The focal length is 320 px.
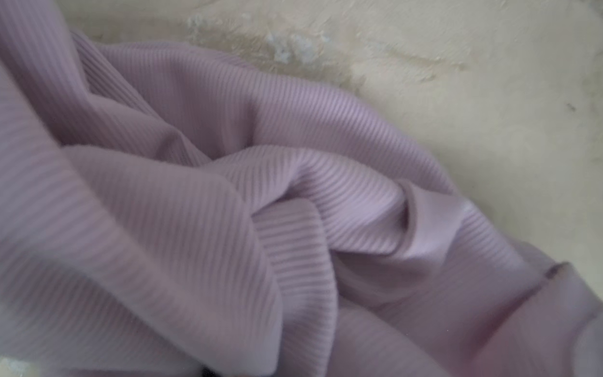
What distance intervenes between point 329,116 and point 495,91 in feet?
0.27

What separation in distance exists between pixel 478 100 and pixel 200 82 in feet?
0.38

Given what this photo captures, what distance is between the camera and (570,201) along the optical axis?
169mm

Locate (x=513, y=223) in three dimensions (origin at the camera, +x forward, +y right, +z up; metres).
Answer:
(0.164, 0.088, -0.014)

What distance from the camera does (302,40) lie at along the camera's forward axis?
0.14 meters

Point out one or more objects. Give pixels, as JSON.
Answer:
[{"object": "cloth", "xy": [185, 203]}]

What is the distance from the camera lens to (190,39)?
0.416 ft

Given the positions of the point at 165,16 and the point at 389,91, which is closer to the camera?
the point at 165,16

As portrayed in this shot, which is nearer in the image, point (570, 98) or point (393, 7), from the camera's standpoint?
point (393, 7)

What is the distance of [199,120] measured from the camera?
0.11 meters

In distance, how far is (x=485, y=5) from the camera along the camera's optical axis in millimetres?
153

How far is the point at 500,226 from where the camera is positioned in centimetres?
16.3

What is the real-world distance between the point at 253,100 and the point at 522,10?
0.401 feet

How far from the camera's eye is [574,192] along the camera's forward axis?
169 millimetres

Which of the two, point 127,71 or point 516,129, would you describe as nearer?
point 127,71

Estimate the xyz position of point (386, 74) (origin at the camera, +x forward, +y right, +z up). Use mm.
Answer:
(146, 33, 45)

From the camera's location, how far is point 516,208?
0.537 feet
